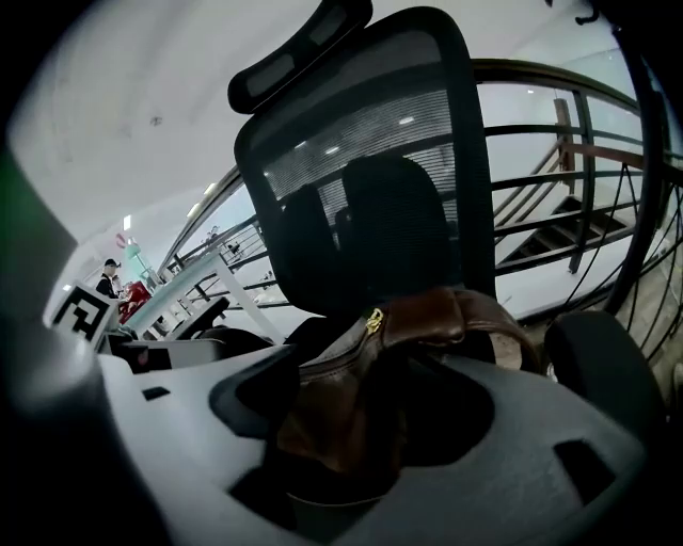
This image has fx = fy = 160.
The image puts the spot at pixel (428, 194) at a depth of 18 cm.
The z-distance from the camera to the spot at pixel (424, 213) is 19 cm.
The spot at pixel (289, 277) sits 36 cm from the camera.
